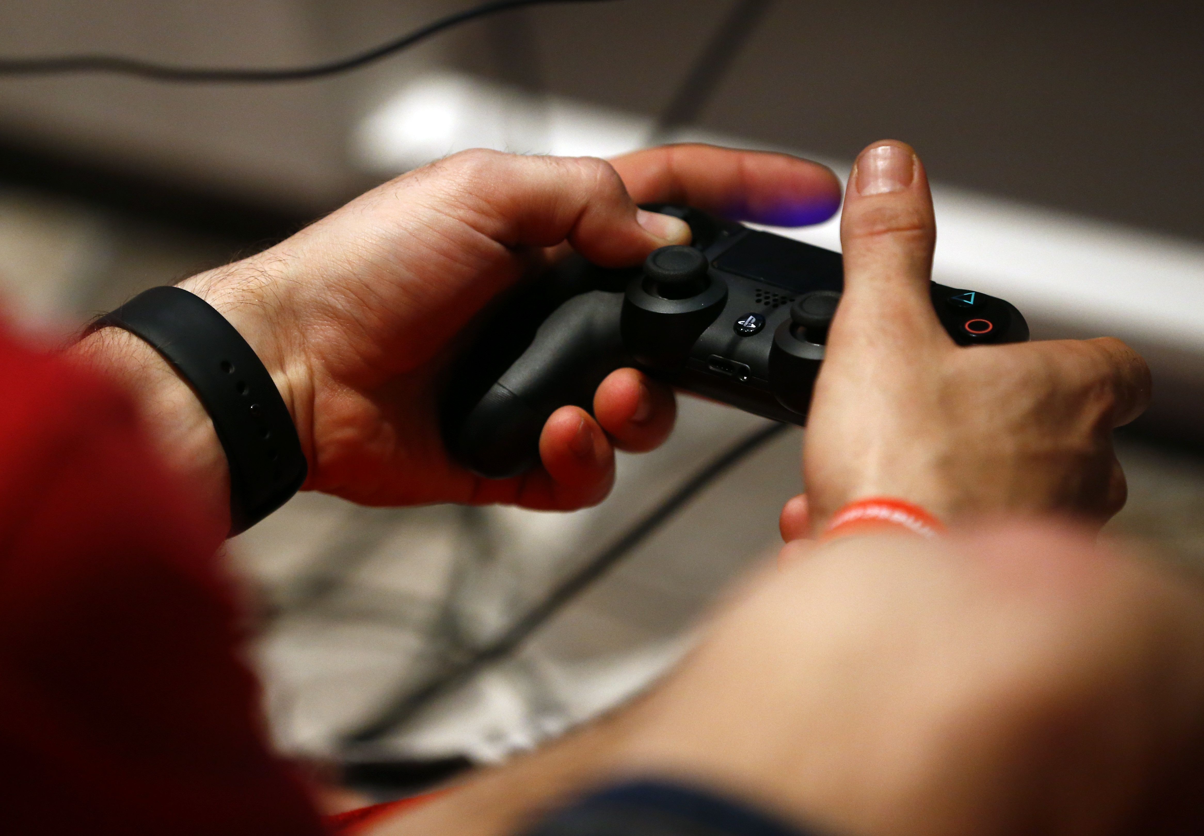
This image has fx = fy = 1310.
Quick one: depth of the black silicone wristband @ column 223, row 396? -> roughly 13.4 inches
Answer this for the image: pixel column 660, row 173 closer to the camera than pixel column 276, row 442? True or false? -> false
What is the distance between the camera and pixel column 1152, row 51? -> roughly 15.5 inches
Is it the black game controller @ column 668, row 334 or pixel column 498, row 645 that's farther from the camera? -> pixel column 498, row 645
